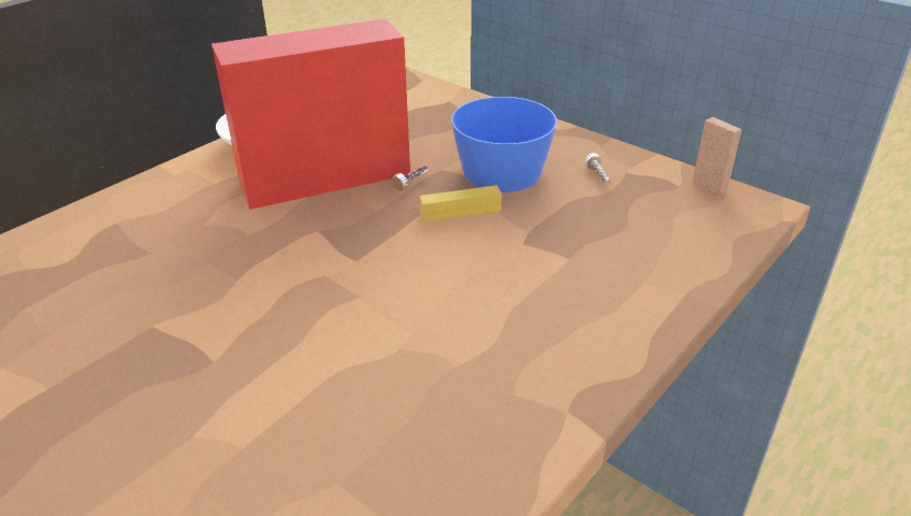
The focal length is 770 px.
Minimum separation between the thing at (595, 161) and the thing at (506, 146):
5.0 cm
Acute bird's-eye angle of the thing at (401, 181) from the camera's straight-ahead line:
43°
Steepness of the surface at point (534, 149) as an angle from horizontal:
80°
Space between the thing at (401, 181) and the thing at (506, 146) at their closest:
3.8 cm
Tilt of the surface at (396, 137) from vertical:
0°
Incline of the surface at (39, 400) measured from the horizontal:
0°
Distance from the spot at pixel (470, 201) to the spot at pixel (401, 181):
9.2 cm
